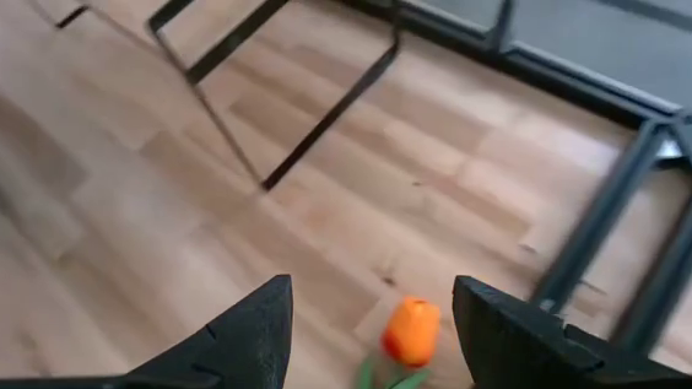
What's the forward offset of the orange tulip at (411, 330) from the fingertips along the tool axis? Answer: That'd be 12.5 cm.
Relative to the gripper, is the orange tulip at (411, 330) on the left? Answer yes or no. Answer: No.
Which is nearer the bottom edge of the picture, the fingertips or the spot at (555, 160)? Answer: The fingertips are nearer the bottom of the picture than the spot at (555, 160).
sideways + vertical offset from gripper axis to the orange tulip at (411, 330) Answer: The gripper should go 3.4 cm right and 10.5 cm down.
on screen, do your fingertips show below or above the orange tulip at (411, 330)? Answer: The fingertips appear above the orange tulip at (411, 330) in the image.
